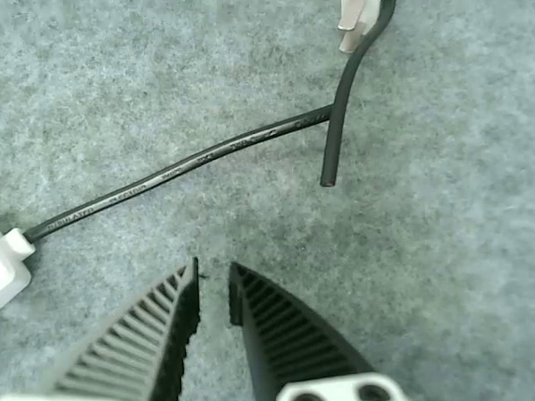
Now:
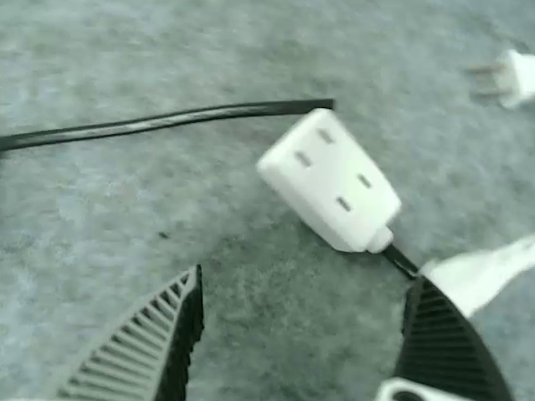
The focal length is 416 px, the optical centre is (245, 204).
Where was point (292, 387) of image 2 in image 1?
hidden
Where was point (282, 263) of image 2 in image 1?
[325, 273]
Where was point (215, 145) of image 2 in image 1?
[229, 174]
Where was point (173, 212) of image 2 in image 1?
[206, 252]
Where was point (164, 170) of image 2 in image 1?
[188, 213]
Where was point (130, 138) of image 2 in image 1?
[150, 193]
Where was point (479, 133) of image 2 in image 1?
[504, 76]
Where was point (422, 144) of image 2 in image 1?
[444, 108]
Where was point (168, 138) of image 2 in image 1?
[183, 181]
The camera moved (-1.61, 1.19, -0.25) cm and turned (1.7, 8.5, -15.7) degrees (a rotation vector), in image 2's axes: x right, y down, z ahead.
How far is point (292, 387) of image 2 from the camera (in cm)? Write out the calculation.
Same point in image 1: hidden, so can't triangulate
Estimated depth ≈ 15.3 cm
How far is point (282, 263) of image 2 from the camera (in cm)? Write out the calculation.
Same point in image 1: (325, 273)
Lens distortion: small
Corrected for the turn = (325, 273) rotated by (-1.7, -8.5, 15.7) degrees = (240, 295)
Disparity in x = 240 - 282 = -42 px
Pixels from centre = 240 - 245 = -5 px
Depth = (focal length · move right - pixels from centre · move ahead) / disparity = (416 · (-1.61) - (-5) · (-0.25)) / (-42) = (-669.76 - 1.25) / (-42) = -671.01 / (-42) = 16.0 cm
